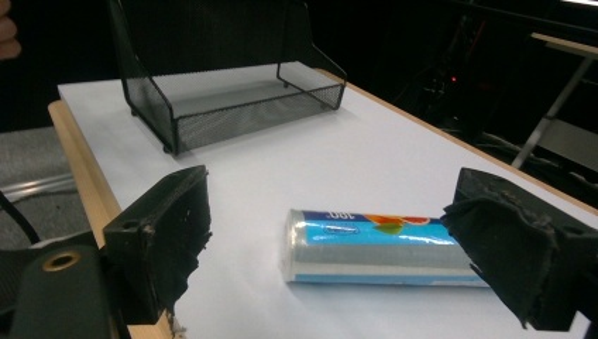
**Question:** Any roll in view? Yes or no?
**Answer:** Yes.

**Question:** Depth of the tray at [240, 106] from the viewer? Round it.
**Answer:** ~40 cm.

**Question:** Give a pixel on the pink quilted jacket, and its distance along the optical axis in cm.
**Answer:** I don't see a pink quilted jacket.

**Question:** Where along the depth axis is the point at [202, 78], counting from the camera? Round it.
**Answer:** ~54 cm.

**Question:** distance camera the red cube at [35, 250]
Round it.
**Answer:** I can't spot any red cube.

